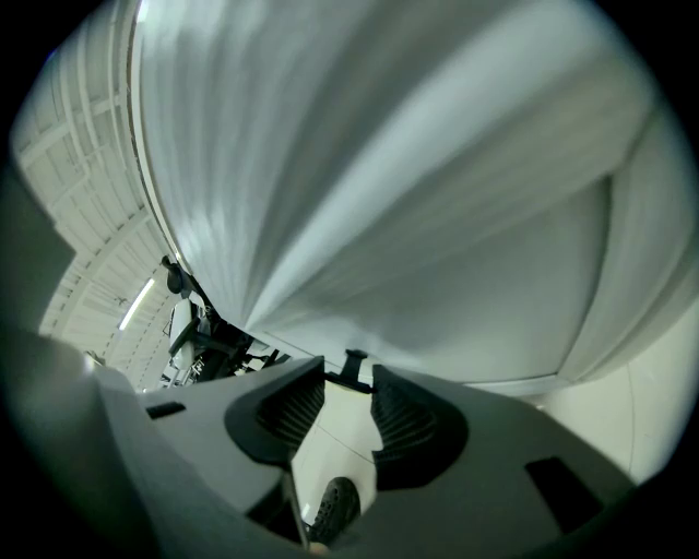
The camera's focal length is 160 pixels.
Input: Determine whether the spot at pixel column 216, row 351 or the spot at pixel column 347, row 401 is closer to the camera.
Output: spot at pixel column 347, row 401
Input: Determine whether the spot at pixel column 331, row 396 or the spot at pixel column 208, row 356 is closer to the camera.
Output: spot at pixel column 331, row 396
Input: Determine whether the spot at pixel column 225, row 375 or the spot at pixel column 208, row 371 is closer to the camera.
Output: spot at pixel column 208, row 371
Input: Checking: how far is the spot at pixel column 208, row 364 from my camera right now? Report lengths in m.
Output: 0.632
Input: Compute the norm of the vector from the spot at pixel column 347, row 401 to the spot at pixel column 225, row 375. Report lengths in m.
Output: 0.716
